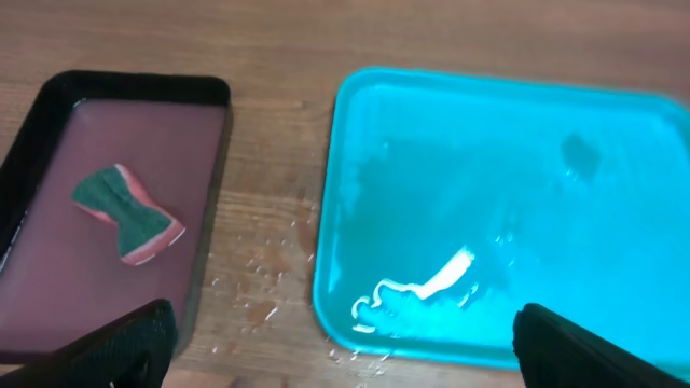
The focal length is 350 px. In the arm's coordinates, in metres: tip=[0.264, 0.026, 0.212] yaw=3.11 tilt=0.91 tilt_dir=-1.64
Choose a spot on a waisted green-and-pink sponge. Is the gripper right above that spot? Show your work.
Waisted green-and-pink sponge: pixel (124, 211)
Spot straight below the gripper: (329, 349)
Offset right in the picture ≈ -0.180 m
Offset up in the picture ≈ 0.105 m
Picture right, in the arm's axes = (cos(yaw), sin(yaw)) = (cos(3.11), sin(3.11)) = (-1.000, 0.032)
Picture up, in the arm's axes = (-sin(yaw), cos(yaw)) = (-0.032, -1.000)
Move = offset right · picture right + offset up · picture up = -0.180 · (-1.000, 0.032) + 0.105 · (-0.032, -1.000) = (0.177, -0.111) m
Goal = tip + move = (0.264, 0.026) + (0.177, -0.111) = (0.441, -0.085) m
Distance to move = √(0.177² + (-0.111)²) = 0.209 m
Lined up (within 0.02 m)? 0.209 ≥ 0.02, so no
